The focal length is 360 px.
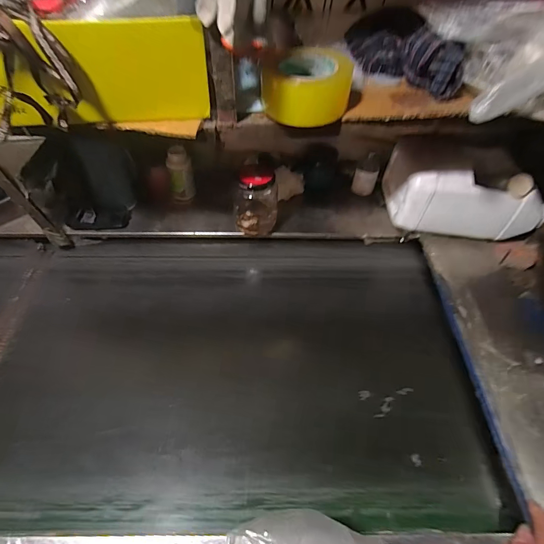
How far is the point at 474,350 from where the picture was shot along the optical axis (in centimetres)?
57.2

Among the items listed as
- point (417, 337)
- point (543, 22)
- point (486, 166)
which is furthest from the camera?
point (486, 166)

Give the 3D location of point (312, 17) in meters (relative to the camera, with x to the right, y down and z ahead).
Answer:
(0.068, -0.427, 0.611)

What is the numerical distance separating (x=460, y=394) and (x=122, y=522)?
0.484m

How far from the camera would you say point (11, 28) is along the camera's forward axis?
365 mm

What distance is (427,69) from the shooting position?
1.697 feet

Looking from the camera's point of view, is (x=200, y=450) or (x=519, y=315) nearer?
(x=200, y=450)

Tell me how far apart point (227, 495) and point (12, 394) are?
35.9cm

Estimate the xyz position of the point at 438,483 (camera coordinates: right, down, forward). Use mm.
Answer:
(214, 272, 469)

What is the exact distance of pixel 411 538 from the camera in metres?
0.405

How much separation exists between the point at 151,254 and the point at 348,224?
0.400 meters

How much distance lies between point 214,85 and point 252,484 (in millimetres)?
505

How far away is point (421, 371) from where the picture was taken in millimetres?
563

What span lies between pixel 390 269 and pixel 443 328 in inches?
5.61

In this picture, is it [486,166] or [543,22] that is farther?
[486,166]

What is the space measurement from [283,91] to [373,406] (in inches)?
17.91

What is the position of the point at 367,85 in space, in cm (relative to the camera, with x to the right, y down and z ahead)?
(14.5, -28.5, 55.6)

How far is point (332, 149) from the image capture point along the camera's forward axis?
0.771 meters

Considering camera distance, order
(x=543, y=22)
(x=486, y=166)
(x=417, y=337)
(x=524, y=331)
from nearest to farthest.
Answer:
(x=543, y=22) → (x=417, y=337) → (x=524, y=331) → (x=486, y=166)

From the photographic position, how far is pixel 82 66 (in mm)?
433

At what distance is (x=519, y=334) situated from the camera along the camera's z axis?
0.651 meters

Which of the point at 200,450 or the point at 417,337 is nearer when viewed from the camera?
the point at 200,450

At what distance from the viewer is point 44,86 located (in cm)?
41.4
